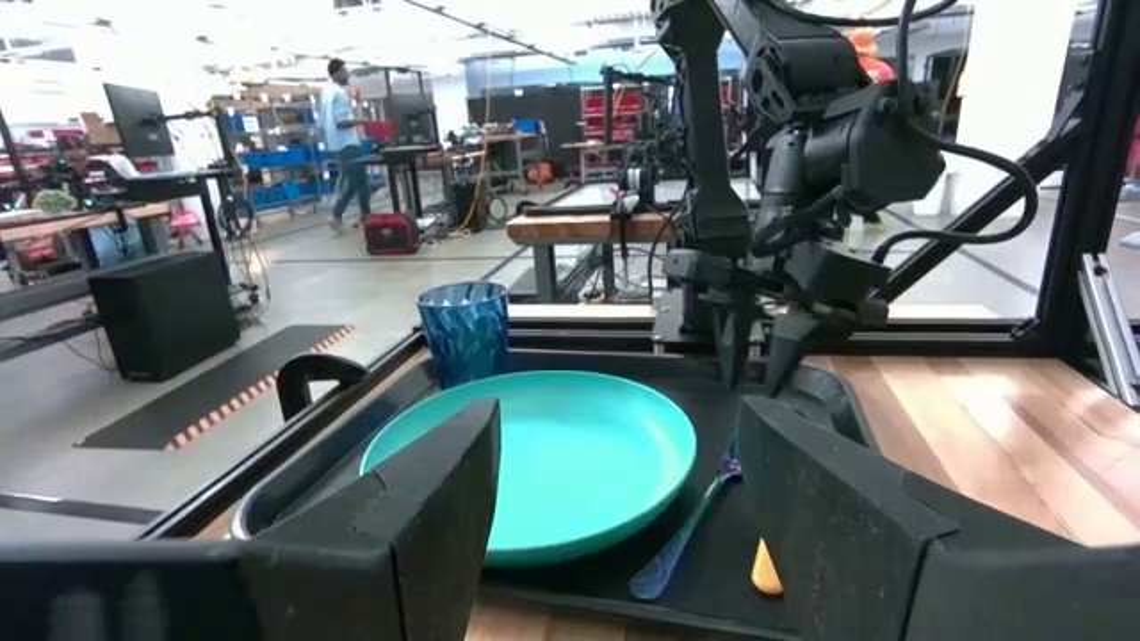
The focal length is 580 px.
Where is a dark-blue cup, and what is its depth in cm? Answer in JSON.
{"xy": [465, 305], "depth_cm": 53.0}
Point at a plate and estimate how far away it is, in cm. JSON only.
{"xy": [599, 438], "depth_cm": 50.5}
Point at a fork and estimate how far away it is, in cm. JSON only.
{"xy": [651, 579], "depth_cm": 35.2}
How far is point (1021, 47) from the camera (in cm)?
426.3
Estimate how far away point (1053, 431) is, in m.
0.48
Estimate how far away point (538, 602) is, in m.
0.32
